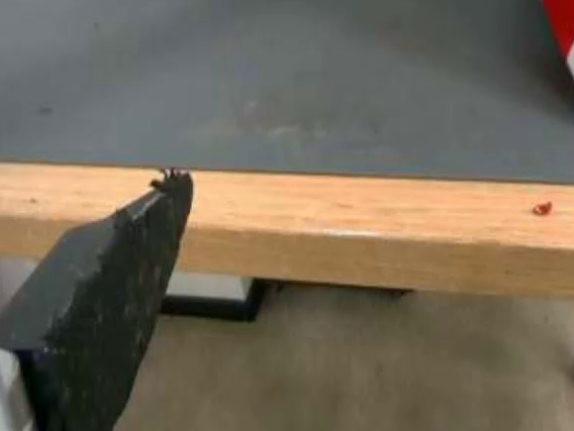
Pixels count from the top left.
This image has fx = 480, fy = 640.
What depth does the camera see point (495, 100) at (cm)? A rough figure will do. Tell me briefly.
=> The distance from the camera to point (495, 100) is 28 centimetres.
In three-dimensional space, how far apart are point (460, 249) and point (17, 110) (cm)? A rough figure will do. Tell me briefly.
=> The distance from point (460, 249) to point (17, 110) is 30 centimetres.
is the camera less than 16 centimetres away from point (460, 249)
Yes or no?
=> No
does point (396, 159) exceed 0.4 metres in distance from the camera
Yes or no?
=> No
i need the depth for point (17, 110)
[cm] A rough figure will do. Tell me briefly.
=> The camera is separated from point (17, 110) by 35 centimetres.
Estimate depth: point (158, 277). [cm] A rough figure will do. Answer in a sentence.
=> Relative to the camera, point (158, 277) sits at a depth of 11 centimetres.
